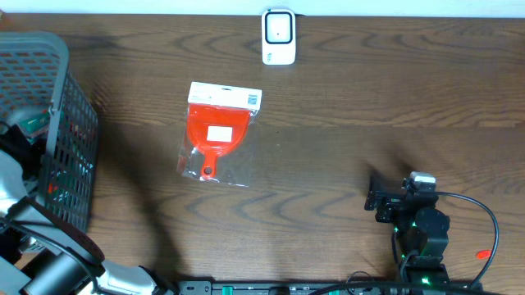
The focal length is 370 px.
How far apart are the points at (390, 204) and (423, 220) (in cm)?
10.7
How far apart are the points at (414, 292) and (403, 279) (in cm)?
2.9
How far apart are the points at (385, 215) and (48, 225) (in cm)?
60.8
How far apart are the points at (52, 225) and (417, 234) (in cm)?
56.1
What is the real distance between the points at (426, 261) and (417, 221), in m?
0.081
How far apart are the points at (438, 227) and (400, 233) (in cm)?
10.5
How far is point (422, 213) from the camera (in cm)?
65.5
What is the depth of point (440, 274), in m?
0.648
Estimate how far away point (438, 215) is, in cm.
65.3
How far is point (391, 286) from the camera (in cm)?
70.7
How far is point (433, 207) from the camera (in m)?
0.665
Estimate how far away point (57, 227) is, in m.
0.446
